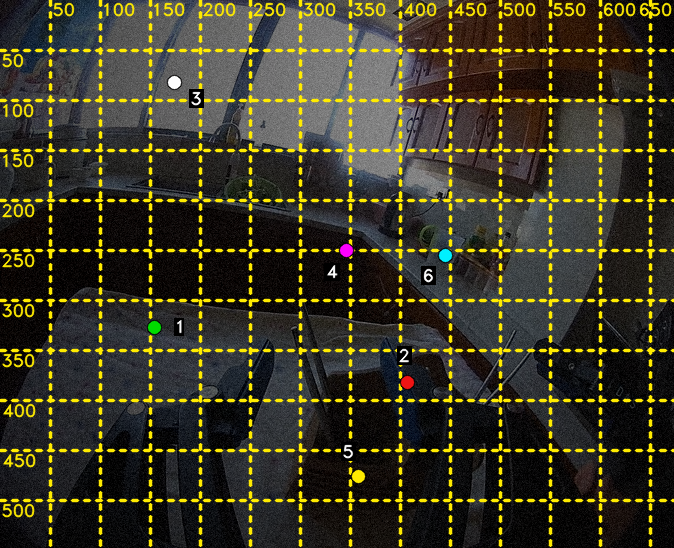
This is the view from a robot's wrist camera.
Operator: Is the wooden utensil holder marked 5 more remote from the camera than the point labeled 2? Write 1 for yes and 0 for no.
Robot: 1
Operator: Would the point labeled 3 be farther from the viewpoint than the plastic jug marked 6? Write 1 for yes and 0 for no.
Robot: 1
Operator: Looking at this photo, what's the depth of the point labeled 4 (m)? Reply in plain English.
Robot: By my estimate, the point labeled 4 is 1.238 m from the camera.
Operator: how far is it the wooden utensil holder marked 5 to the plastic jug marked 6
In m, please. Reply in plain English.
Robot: The 3D distance between the wooden utensil holder marked 5 and the plastic jug marked 6 comes to 0.958 m.
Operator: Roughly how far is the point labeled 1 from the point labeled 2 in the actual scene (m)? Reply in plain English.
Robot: In the real scene, the point labeled 1 and the point labeled 2 are separated by 0.405 m, point to point.
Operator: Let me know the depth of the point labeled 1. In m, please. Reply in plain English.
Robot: Relative to the camera, the point labeled 1 sits at a depth of 0.350 m.
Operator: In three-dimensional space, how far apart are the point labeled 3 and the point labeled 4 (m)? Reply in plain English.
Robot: The distance separating the point labeled 3 and the point labeled 4 is roughly 1.663 m.
